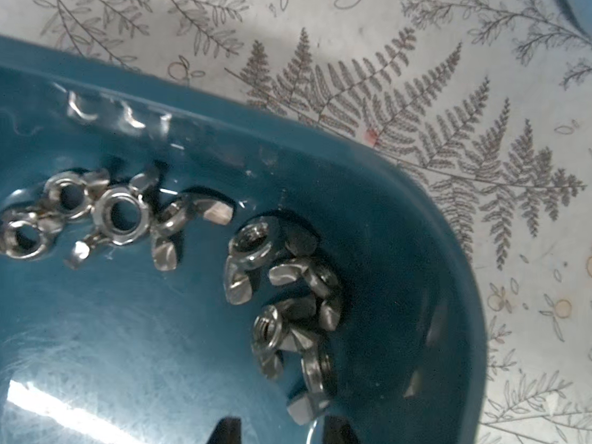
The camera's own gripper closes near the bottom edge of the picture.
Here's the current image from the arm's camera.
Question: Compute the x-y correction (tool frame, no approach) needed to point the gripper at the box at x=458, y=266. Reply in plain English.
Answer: Move 39mm right and 45mm up to align with the box at x=458, y=266.

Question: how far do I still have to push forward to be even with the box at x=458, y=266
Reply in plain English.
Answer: The box at x=458, y=266 is 7mm ahead.

